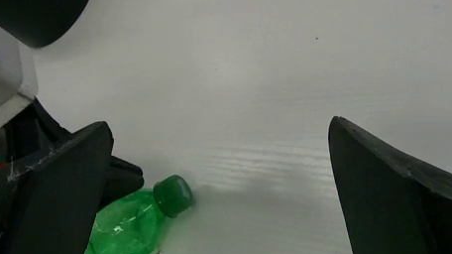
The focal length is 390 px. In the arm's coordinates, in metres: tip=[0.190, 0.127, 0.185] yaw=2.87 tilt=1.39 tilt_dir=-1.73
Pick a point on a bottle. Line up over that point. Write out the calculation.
Bottle: at (128, 229)
Going straight down, the gripper lands at: (349, 199)
Offset right in the picture: about -0.184 m
Offset up in the picture: about -0.010 m
Picture right, in the arm's axes = (cos(yaw), sin(yaw)) = (cos(2.87), sin(2.87)) = (-0.963, 0.268)
Picture up, in the arm's axes = (-sin(yaw), cos(yaw)) = (-0.268, -0.963)
Move = offset right * picture right + offset up * picture up = -0.184 * (-0.963, 0.268) + (-0.010) * (-0.268, -0.963) = (0.180, -0.040) m
New position = tip + move = (0.190, 0.127) + (0.180, -0.040) = (0.370, 0.087) m
Distance to move = sqrt(0.180^2 + (-0.040)^2) = 0.184 m
Lined up to begin with (within 0.02 m)? 0.184 >= 0.02, so no
